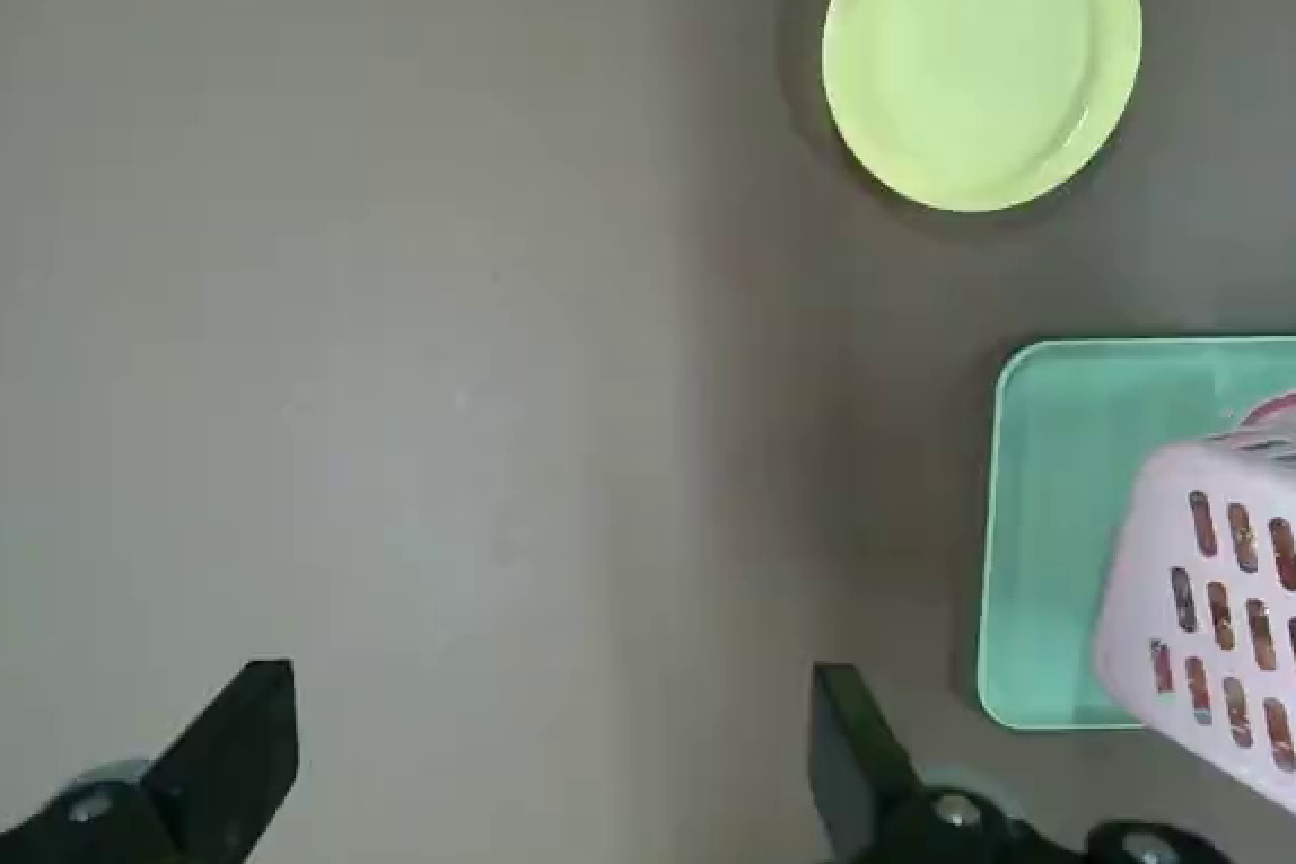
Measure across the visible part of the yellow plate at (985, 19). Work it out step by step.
Physical span ≈ 18.7 cm
Edge pixels: (822, 45), (1141, 45)
Span in pixels = 1141 - 822 = 319 px
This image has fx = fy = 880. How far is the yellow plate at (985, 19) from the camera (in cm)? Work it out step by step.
Depth = focal length * physical span / span in pixels = 880 * 18.7 / 319 = 51.6 cm
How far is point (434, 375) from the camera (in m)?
0.562
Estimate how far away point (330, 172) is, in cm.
54.0
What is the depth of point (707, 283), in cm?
54.9
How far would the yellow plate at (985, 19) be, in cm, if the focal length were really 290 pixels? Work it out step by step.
Depth = focal length * physical span / span in pixels = 290 * 18.7 / 319 = 17.0 cm
